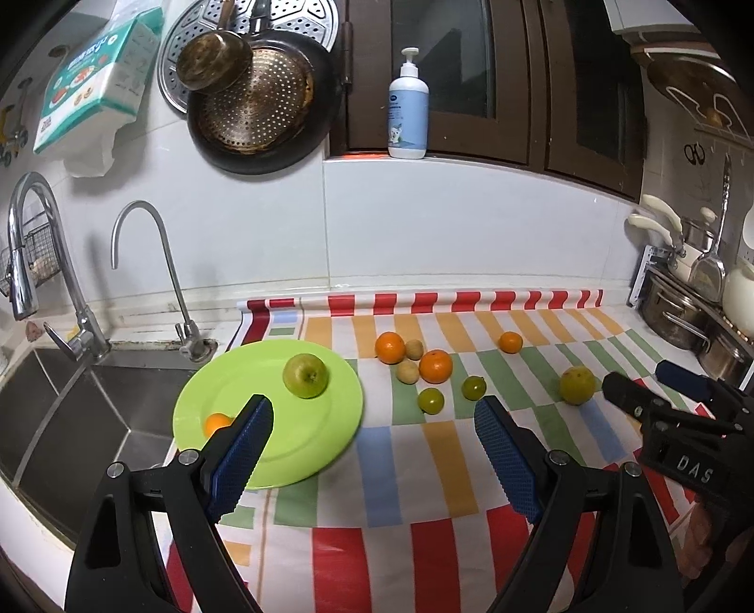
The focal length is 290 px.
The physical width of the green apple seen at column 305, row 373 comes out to 5 cm.
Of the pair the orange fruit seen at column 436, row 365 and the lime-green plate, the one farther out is the orange fruit.
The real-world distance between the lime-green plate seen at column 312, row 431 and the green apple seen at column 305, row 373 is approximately 6 cm.
